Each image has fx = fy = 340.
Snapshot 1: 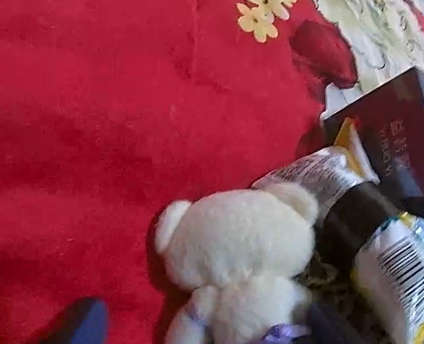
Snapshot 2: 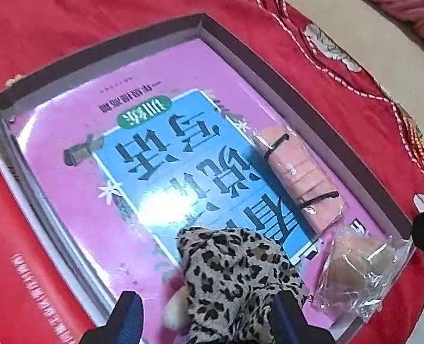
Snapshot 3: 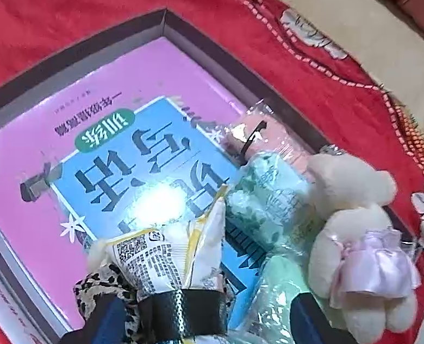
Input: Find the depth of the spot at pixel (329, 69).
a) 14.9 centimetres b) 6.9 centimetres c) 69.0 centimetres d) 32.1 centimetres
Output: d) 32.1 centimetres
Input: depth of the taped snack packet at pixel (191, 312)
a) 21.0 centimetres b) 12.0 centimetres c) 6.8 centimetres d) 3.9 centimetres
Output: b) 12.0 centimetres
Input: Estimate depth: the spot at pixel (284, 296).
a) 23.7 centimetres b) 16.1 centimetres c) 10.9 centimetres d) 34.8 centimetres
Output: b) 16.1 centimetres
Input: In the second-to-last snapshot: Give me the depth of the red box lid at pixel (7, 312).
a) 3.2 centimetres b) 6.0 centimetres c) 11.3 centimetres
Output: c) 11.3 centimetres
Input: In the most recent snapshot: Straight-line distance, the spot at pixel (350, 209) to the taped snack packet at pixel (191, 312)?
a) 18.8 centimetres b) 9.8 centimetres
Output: b) 9.8 centimetres
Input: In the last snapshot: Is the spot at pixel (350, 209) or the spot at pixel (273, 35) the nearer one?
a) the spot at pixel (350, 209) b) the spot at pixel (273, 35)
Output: a) the spot at pixel (350, 209)
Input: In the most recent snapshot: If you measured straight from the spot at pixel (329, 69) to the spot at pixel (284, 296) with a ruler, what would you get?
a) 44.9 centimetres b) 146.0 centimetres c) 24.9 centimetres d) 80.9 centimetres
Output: c) 24.9 centimetres
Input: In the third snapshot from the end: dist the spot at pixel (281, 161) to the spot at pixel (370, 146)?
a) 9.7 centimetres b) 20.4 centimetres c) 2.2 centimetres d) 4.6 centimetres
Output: d) 4.6 centimetres
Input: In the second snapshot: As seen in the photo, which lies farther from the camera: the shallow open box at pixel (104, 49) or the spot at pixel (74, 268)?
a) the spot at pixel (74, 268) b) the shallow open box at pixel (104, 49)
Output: b) the shallow open box at pixel (104, 49)
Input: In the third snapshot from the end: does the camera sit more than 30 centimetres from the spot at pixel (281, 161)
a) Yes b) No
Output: b) No
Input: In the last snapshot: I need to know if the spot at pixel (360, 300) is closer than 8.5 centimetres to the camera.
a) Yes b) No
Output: b) No
